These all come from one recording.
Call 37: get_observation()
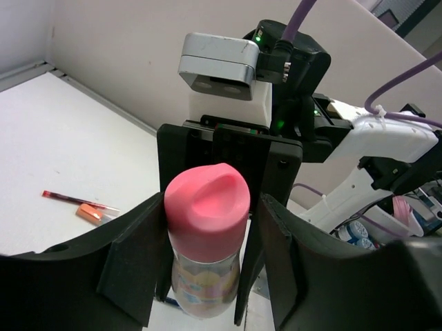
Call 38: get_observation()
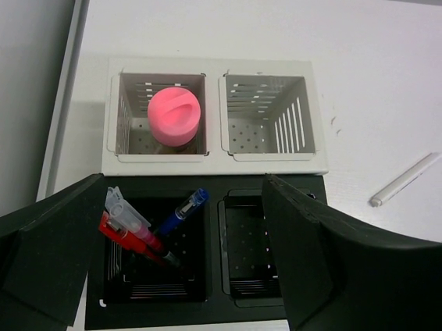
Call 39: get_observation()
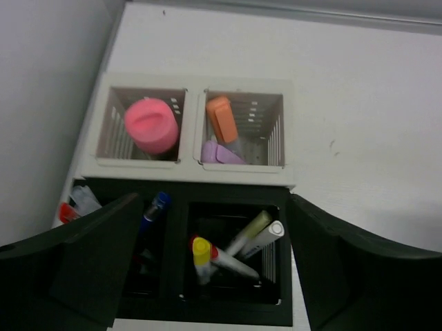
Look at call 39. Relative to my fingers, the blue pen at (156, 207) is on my left.
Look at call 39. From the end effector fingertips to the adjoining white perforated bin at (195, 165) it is 0.09 metres.
